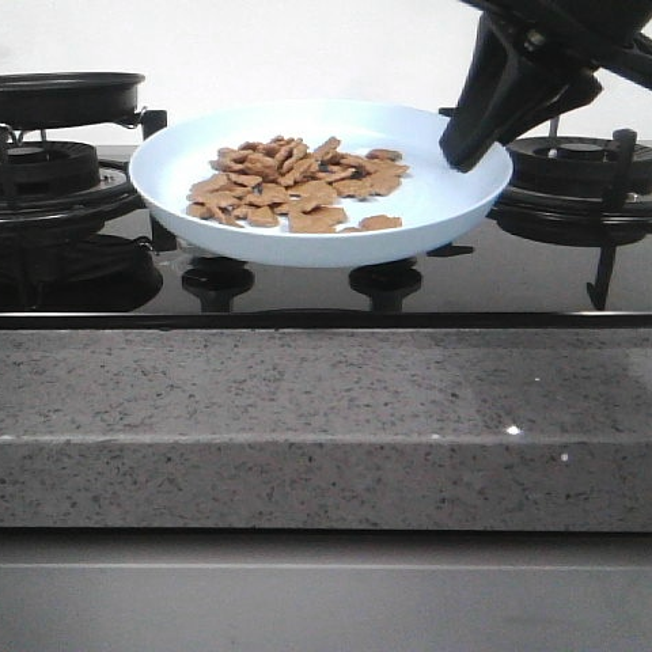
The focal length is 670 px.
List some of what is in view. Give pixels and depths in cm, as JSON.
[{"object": "brown meat pieces", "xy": [295, 184], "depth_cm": 32.8}]
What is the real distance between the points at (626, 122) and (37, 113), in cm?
65.1
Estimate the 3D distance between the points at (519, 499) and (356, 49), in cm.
62.8
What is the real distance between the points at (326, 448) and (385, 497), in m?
0.030
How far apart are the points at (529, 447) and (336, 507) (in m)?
0.071
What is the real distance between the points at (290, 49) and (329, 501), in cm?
63.0
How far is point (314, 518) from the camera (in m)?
0.246
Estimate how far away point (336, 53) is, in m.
0.750
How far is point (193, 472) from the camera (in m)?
0.239
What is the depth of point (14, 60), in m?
0.761
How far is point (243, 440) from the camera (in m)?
0.234
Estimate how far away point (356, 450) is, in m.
0.234
